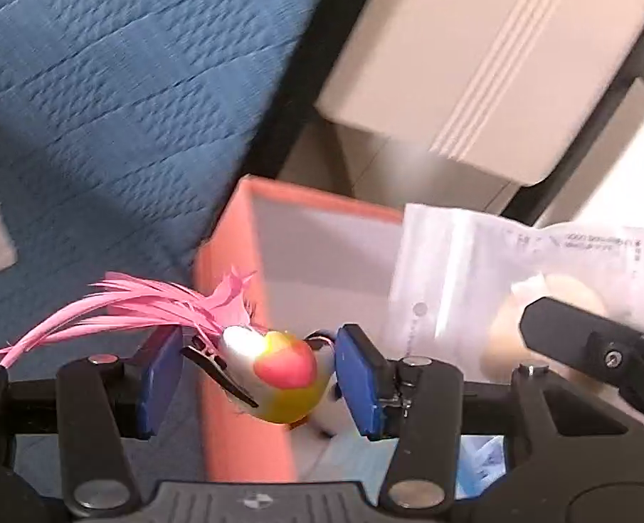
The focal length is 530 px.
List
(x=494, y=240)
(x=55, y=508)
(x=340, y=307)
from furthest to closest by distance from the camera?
(x=340, y=307) → (x=494, y=240) → (x=55, y=508)

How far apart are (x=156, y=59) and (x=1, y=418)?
340 millimetres

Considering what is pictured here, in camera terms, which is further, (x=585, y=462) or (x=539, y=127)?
(x=539, y=127)

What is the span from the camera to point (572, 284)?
18.5cm

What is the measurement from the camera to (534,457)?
0.232ft

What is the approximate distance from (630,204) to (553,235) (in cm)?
49.9

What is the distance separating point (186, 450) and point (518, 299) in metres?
0.28

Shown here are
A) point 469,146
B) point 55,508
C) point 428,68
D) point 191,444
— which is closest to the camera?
point 55,508

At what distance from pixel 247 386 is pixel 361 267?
16.01 inches

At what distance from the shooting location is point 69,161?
1.338 feet

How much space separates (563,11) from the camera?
40.5 centimetres

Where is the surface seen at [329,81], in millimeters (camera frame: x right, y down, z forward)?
(8, -141, 403)

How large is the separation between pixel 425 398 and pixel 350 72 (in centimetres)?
35.4

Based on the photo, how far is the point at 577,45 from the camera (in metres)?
0.43

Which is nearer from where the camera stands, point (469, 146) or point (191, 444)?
point (191, 444)

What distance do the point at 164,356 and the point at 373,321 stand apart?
1.491ft

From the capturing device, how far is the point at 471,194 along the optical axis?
0.89m

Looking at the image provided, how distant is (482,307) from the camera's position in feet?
0.64

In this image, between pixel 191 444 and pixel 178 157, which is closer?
pixel 191 444

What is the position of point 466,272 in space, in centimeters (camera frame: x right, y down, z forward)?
(5.4, 0.5, 19.4)

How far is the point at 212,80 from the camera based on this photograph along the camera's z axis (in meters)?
0.38

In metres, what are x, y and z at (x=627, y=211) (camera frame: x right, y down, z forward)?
(0.384, -0.053, 0.586)

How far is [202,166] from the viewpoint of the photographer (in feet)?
1.40
